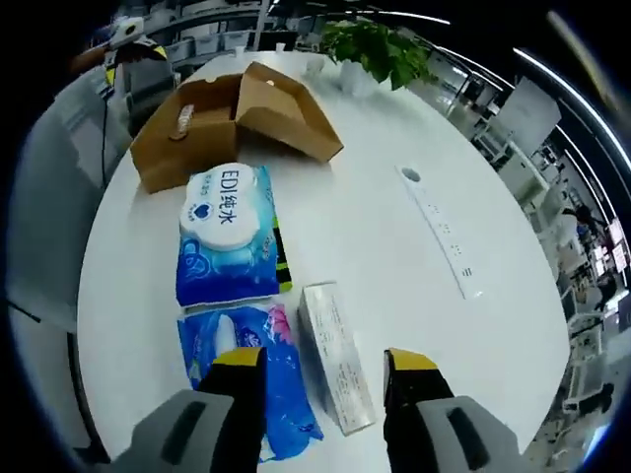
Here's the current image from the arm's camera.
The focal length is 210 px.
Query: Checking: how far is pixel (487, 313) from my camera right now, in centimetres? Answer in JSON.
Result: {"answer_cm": 25.7}
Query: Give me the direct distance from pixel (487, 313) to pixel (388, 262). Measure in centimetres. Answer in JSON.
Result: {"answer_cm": 20.5}
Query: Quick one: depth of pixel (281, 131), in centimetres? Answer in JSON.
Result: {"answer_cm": 22.7}
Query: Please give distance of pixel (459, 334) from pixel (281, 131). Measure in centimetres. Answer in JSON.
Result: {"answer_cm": 36.0}
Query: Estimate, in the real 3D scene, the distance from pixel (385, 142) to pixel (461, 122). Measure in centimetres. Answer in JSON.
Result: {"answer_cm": 480.9}
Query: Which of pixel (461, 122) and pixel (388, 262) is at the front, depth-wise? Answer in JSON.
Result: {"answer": "pixel (388, 262)"}
